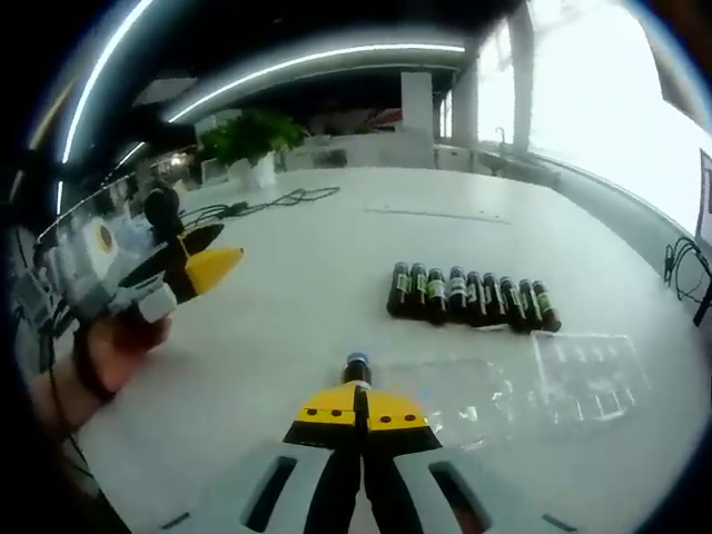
> Depth of pixel (422,246) from the viewer?
about 32.3 centimetres
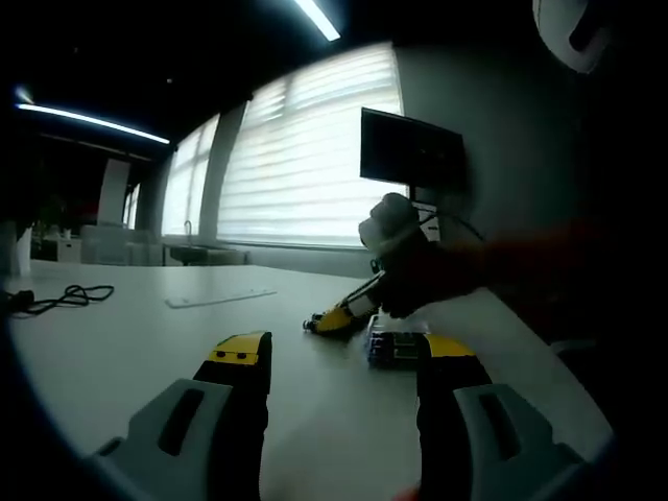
> Depth of pixel (259,114) from the viewer?
about 202.1 centimetres
